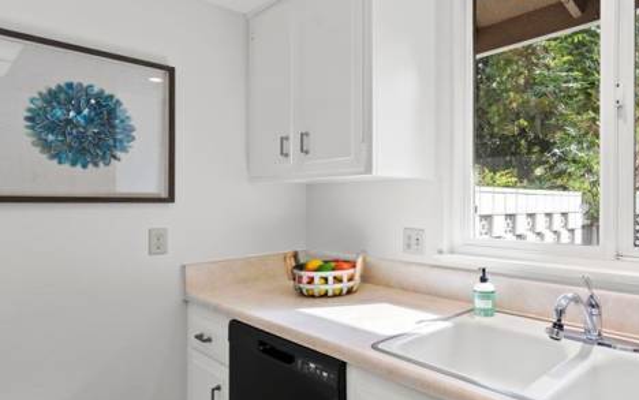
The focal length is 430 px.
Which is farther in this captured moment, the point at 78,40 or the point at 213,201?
the point at 213,201

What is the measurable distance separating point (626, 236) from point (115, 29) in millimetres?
2062

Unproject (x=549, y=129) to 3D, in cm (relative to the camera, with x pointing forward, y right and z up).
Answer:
(151, 87, 27)

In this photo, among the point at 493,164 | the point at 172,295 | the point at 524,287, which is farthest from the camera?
the point at 172,295

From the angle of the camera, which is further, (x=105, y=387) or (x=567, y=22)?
(x=105, y=387)

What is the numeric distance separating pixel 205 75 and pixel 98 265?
0.92 metres

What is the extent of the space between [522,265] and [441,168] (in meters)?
0.53

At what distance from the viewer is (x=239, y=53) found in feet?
7.26

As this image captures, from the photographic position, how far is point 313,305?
1724 mm

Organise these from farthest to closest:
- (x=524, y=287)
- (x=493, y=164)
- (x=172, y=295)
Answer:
(x=172, y=295) → (x=493, y=164) → (x=524, y=287)

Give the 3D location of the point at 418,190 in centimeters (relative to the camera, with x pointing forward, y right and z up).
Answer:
(185, 45, 4)

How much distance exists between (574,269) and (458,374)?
0.66 metres

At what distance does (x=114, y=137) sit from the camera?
1853mm

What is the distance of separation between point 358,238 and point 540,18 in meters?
1.25

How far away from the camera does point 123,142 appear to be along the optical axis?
188 cm

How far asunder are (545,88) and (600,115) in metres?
0.26

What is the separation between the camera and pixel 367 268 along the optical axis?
2.07 meters

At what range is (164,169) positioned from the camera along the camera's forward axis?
1977mm

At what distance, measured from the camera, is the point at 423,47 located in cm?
176

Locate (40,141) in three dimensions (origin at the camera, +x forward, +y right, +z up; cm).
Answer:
(172, -95, 21)

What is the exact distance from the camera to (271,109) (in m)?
2.06

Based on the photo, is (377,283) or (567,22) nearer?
(567,22)

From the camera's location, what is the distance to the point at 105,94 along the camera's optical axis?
72.5 inches
